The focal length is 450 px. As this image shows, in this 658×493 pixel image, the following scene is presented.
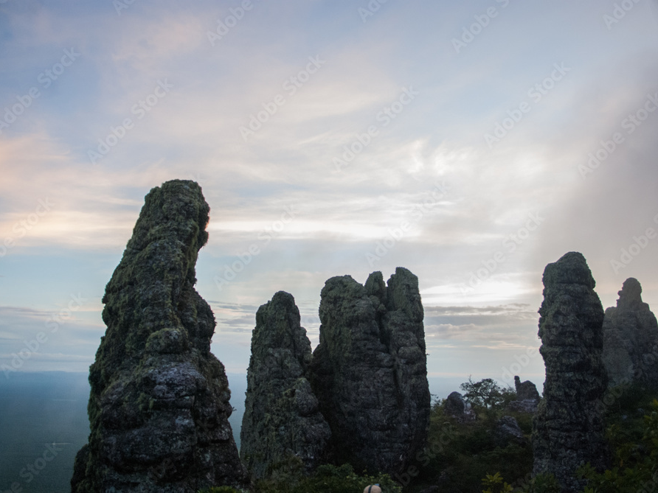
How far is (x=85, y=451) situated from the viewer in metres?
17.5

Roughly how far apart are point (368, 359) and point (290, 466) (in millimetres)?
14178

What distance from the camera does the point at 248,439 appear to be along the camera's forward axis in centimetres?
4275

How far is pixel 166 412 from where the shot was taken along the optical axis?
1559cm

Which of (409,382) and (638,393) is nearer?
(409,382)

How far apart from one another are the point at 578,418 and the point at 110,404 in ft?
110

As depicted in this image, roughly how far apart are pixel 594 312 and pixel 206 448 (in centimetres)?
3249

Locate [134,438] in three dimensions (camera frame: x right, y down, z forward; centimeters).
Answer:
(-661, 655, 1514)

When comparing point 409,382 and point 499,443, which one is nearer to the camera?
point 409,382

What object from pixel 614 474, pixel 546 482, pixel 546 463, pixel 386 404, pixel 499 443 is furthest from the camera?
pixel 499 443

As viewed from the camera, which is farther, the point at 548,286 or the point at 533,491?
the point at 548,286

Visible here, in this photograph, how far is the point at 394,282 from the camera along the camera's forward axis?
4839 centimetres

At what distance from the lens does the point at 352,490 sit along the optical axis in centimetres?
2264

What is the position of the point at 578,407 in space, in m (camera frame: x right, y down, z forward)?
(19.25, 12.44, 34.76)

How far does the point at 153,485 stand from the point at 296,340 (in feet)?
97.5

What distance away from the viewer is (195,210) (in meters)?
21.2

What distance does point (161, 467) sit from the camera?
14936 mm

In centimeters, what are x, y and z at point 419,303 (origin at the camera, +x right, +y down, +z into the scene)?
(932, 591, 4641)

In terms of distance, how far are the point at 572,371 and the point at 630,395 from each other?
97.7 ft

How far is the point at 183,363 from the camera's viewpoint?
16799 mm

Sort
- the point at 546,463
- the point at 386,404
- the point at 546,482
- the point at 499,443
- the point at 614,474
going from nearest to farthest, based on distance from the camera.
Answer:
the point at 614,474, the point at 546,482, the point at 546,463, the point at 386,404, the point at 499,443

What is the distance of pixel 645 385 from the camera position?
2336 inches

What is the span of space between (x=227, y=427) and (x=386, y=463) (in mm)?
27521
